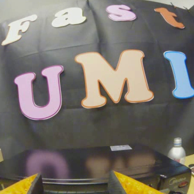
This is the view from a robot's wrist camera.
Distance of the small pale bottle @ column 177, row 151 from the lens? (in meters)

0.347 m

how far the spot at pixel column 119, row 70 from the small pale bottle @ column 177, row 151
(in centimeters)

47.6 cm

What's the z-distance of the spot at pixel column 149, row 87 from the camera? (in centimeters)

65.0 cm

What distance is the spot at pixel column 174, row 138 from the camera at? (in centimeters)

61.1 cm

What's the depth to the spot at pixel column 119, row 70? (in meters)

0.665 m

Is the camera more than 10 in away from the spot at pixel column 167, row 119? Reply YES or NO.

YES

